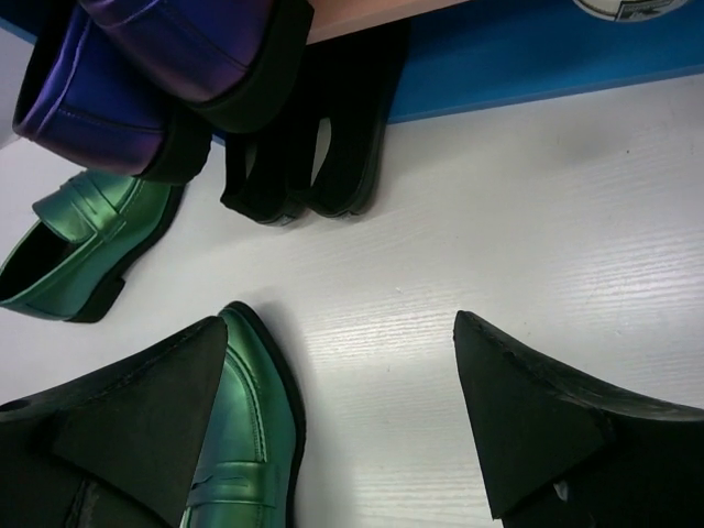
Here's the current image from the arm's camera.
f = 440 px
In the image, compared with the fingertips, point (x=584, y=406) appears lower.
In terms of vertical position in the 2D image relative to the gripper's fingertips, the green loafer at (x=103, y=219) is further up.
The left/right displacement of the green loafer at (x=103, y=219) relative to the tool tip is 260 mm left.
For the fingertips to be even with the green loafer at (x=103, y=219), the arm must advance 254 mm.
